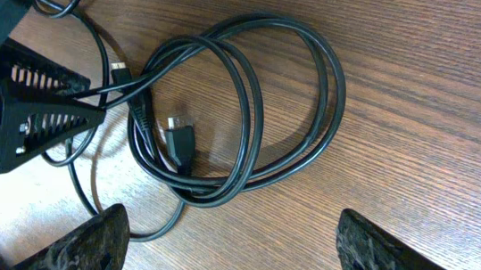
Q: how far do I still have to push forward to be even with the plug near (178,134)
Measure in inches. Answer in a sentence.
A: I'd say 5.1 inches.
Q: To grab the plug near (178,134), do I steer left or right? Tell me briefly.
A: Left, I think.
